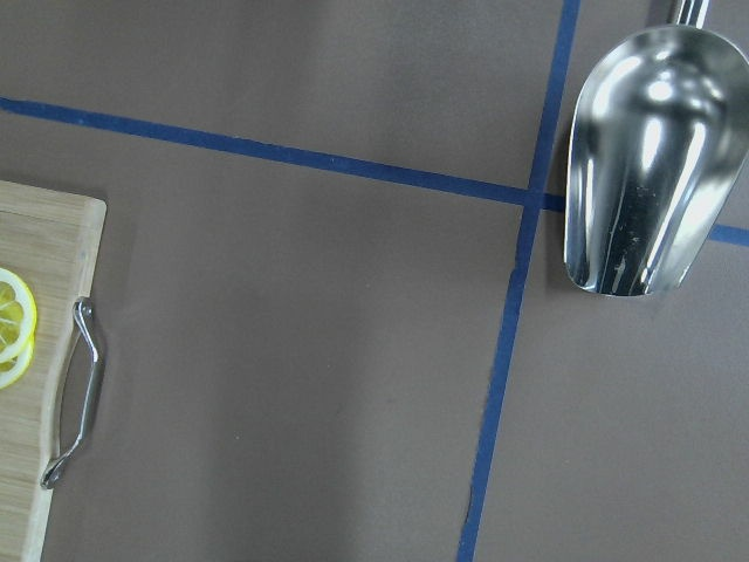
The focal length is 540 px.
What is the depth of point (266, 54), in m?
0.34
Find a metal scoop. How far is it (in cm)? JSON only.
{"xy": [659, 143], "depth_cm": 30.4}
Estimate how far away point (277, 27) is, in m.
0.34
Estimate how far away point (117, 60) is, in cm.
34.4
